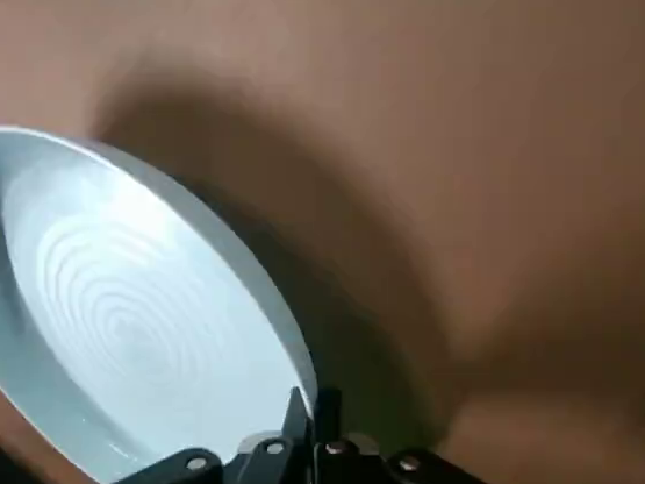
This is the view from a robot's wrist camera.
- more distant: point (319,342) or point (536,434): point (319,342)
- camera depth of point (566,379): 12.2 cm
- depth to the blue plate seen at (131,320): 18.0 cm
